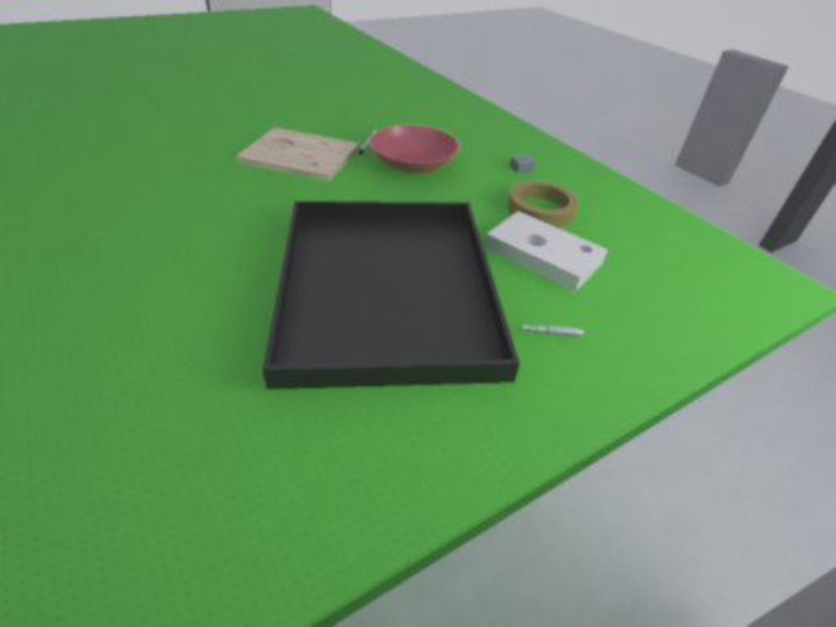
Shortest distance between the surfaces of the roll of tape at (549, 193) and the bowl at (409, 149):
114 mm
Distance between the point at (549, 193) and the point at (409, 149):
266 mm
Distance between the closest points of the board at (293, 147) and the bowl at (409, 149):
41 mm
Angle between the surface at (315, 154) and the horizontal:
2°
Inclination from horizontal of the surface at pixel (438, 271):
0°
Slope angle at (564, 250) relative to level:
0°
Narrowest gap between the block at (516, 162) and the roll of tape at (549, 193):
68 mm
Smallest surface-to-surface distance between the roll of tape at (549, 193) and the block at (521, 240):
12 mm
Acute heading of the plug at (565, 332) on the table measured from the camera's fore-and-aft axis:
89°
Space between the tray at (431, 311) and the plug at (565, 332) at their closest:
23 mm
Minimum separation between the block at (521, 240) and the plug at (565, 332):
78 mm
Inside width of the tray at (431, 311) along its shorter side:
236 mm
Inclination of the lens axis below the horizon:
42°
